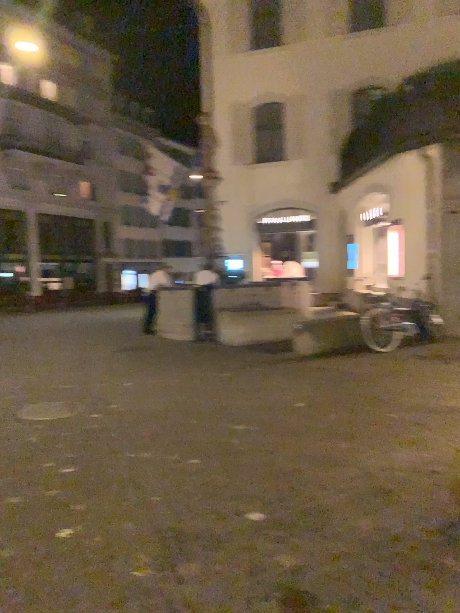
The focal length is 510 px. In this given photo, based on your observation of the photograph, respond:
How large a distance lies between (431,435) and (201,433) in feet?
6.43

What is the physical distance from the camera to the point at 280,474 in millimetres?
3670

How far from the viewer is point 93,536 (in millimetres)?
2986

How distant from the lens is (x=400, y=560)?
2582mm

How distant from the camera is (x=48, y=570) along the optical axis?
267 centimetres

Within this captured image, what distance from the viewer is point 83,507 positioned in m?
3.35

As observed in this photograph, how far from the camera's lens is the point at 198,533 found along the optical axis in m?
2.97

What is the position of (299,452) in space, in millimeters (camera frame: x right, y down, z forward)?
(556, 1206, 4016)

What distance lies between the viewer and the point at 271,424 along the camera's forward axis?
4.70 meters

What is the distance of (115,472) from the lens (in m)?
3.92

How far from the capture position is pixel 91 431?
4883mm

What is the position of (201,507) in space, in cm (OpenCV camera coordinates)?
(-18, 134, 327)

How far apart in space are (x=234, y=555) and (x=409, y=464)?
1.58 metres

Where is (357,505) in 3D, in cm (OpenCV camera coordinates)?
(79, 127, 316)

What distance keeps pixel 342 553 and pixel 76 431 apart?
3.03 metres
